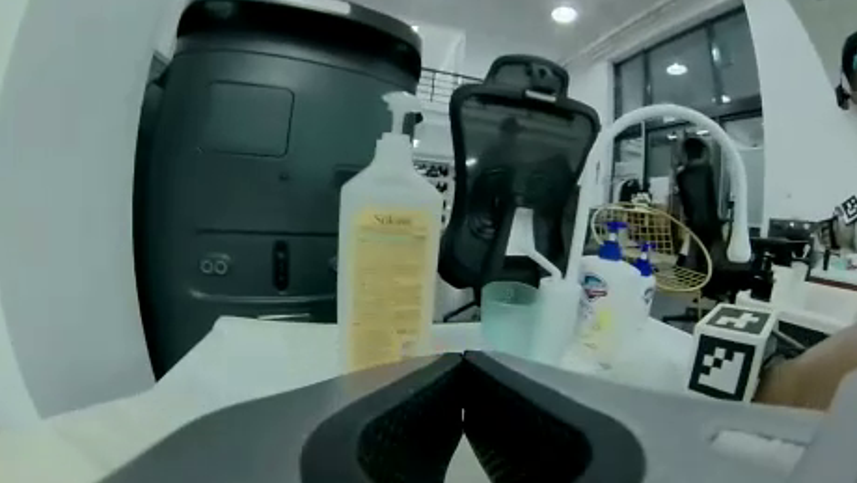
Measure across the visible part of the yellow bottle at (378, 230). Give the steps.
Real span: about 9.2 cm
Edge pixels: (340, 229), (441, 233)
Span in the image = sqrt((441 - 340)^2 + (233 - 229)^2) = 101 px
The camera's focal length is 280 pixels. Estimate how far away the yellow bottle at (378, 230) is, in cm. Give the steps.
Depth = focal length * real span / span in the image = 280 * 9.2 / 101 = 25.5 cm
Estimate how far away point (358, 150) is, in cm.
50.4
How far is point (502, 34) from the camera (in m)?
5.570
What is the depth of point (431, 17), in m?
5.184
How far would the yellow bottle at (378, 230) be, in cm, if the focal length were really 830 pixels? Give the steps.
Depth = focal length * real span / span in the image = 830 * 9.2 / 101 = 75.6 cm
